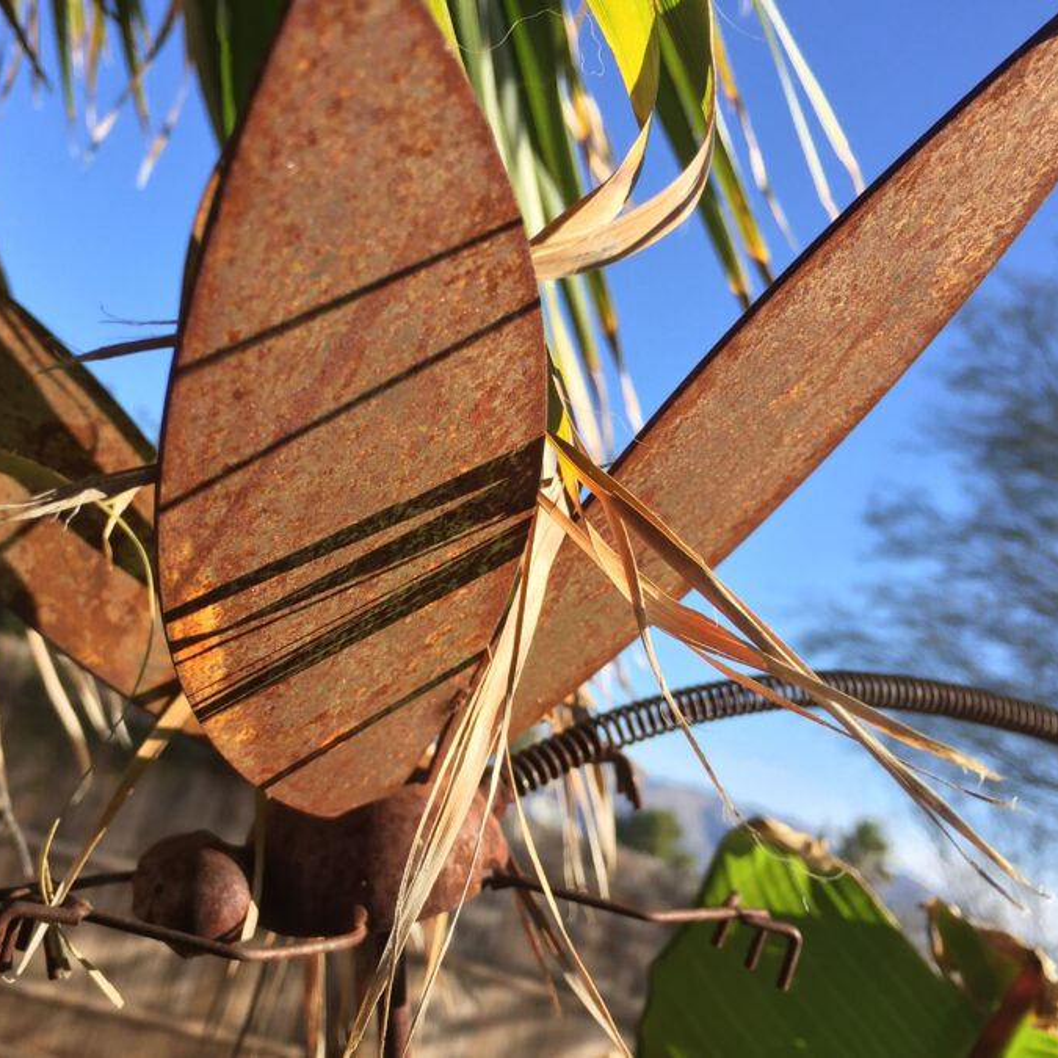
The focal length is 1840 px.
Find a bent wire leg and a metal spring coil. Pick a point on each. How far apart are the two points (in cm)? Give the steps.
Bent wire leg: at (685, 916), depth ≈ 60.8 cm
Metal spring coil: at (883, 698), depth ≈ 65.5 cm
Gap in the image plane ≈ 10.3 cm
Depth gap = 65.5 - 60.8 = 4.7 cm
Total distance = √(gap in the image plane² + depth gap²) = √(10.3² + 4.7²) = 11.3 cm
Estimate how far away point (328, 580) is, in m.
0.474
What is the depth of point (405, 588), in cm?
48.7
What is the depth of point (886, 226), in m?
0.506
